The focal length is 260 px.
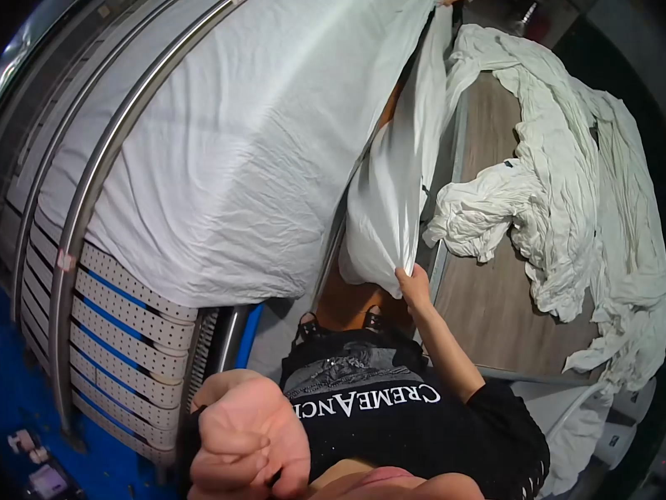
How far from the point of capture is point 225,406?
145mm

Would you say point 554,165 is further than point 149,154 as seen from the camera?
Yes

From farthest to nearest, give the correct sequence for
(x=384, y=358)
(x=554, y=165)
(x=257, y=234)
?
(x=554, y=165), (x=257, y=234), (x=384, y=358)

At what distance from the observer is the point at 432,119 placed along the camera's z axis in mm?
926

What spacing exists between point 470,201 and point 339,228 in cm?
74.3

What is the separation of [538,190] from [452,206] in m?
0.387

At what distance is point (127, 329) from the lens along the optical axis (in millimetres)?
377

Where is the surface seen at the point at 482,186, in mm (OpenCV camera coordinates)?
(555, -242, 825)

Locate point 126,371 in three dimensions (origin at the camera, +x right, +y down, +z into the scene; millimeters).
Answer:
(-437, 248, 362)

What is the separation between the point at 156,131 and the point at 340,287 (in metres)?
1.149

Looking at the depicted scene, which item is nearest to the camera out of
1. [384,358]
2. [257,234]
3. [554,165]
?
[384,358]

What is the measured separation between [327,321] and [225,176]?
3.387ft

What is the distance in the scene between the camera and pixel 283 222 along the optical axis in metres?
0.674

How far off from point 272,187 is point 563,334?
4.387 feet

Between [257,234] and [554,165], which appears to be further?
[554,165]

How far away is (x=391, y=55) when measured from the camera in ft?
3.391

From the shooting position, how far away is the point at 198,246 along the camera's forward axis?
0.423 metres

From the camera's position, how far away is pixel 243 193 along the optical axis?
19.67 inches

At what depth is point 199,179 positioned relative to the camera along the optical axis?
43.6 cm

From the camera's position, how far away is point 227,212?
0.468m

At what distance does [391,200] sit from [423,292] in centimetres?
42.8

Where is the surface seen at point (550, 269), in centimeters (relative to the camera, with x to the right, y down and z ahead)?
(85.8, 7.0, 74.2)
